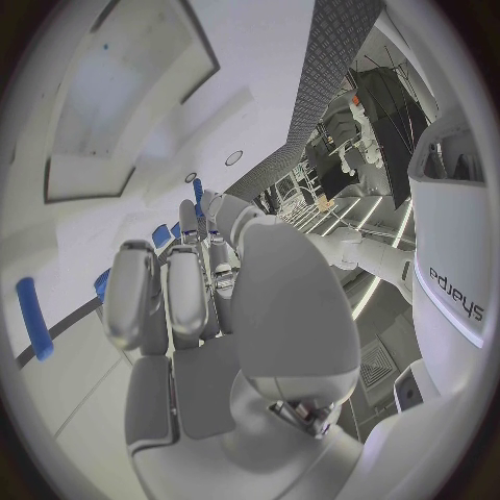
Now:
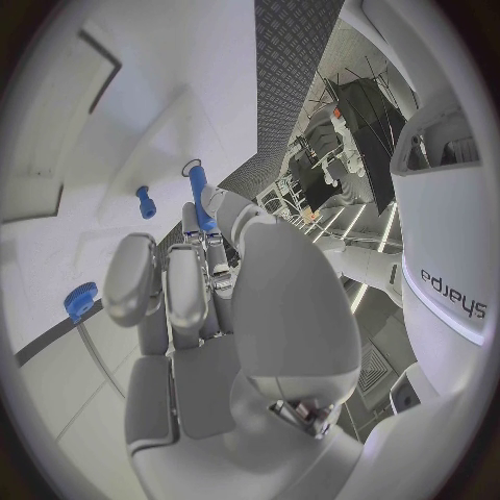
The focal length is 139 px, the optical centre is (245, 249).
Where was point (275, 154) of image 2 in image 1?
[300, 142]
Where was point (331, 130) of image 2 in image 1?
[350, 118]
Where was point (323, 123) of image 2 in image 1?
[342, 110]
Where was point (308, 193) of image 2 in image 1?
[324, 180]
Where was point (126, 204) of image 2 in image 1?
[177, 188]
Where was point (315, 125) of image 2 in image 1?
[333, 112]
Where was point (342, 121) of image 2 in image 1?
[360, 109]
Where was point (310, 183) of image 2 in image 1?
[327, 171]
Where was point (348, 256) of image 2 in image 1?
[363, 248]
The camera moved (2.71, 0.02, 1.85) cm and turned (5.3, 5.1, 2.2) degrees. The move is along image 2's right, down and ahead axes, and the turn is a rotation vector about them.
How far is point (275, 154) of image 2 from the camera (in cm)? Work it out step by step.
Match in image 1: (300, 142)
Lens distortion: too large to triangulate
Depth by eye ≈ 29.4 cm
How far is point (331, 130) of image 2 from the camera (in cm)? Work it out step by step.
Match in image 1: (350, 118)
Lens distortion: too large to triangulate
Depth by eye ≈ 126.9 cm
